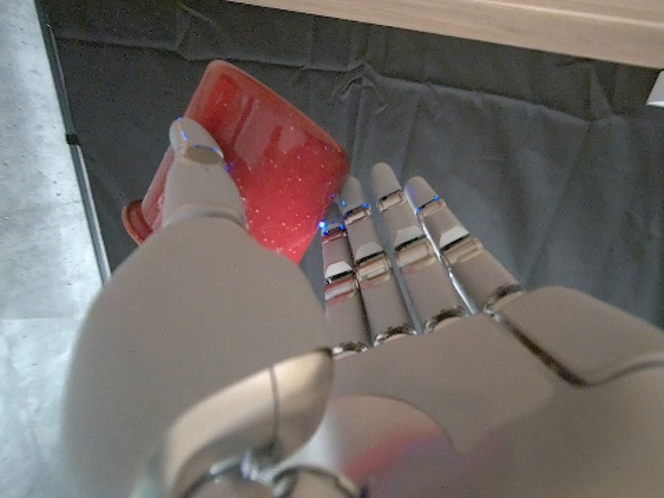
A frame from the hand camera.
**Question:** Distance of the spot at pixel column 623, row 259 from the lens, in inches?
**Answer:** 20.6

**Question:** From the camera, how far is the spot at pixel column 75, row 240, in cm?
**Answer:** 100.7

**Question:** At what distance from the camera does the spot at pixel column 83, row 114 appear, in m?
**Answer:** 0.836

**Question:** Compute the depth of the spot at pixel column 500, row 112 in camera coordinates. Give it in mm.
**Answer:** 524

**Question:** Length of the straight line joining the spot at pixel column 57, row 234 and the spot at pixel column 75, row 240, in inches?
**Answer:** 2.1

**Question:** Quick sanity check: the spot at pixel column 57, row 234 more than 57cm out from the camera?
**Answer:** Yep.

